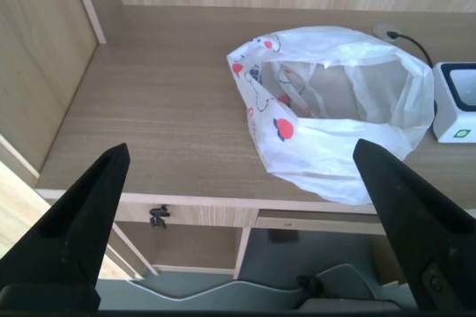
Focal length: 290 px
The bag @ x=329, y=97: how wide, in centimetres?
Roughly 29.2 cm
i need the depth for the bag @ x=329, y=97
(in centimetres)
Roughly 49.3 cm
